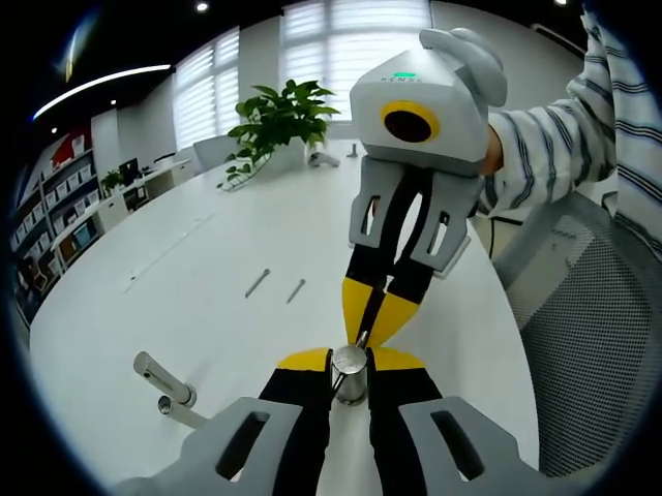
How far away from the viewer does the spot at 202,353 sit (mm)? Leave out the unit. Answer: 168
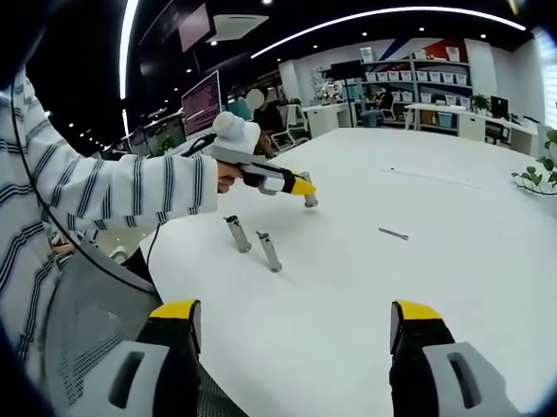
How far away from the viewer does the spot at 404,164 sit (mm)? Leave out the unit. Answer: 493
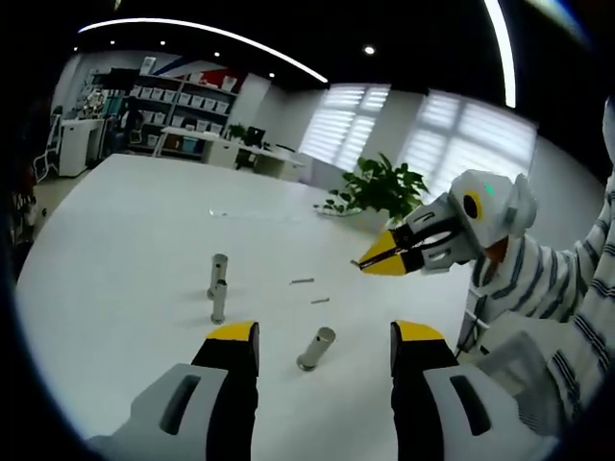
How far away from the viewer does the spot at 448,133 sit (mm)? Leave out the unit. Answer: 2047
